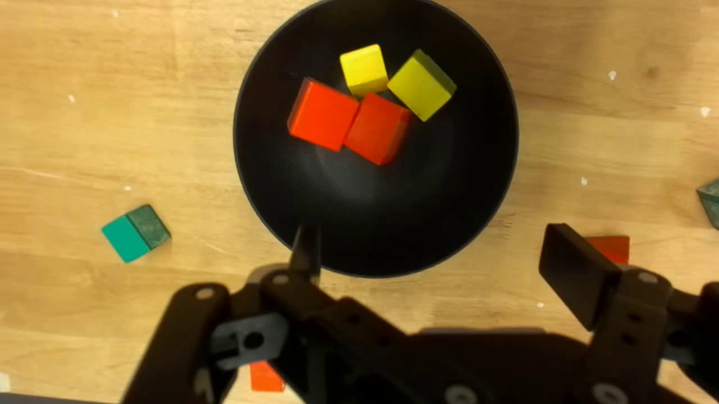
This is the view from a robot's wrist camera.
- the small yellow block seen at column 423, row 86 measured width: 3.7 cm
